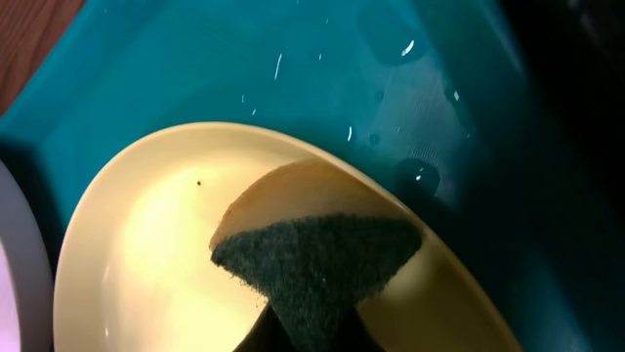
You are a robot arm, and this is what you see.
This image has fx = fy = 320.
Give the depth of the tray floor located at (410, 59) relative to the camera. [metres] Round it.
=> 0.09
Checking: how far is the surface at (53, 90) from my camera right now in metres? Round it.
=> 0.15
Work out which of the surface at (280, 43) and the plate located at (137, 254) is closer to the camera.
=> surface at (280, 43)
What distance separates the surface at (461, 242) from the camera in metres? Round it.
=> 0.08
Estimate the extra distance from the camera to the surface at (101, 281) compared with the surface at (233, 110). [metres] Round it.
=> 0.03
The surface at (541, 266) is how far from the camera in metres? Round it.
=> 0.08
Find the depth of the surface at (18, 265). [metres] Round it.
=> 0.16
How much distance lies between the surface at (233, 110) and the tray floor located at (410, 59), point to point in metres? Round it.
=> 0.06
